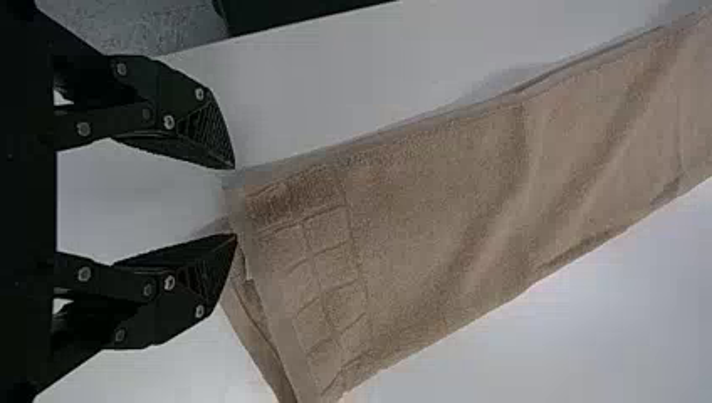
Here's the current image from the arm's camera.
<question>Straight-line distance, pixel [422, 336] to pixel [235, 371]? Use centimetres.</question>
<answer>14.4 cm</answer>
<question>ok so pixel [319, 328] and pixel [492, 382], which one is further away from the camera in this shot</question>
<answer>pixel [492, 382]</answer>
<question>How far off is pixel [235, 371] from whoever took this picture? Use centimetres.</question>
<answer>25.6 cm</answer>
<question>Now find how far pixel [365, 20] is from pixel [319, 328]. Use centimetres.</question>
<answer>20.9 cm</answer>
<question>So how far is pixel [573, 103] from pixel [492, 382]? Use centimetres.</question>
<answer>26.7 cm</answer>
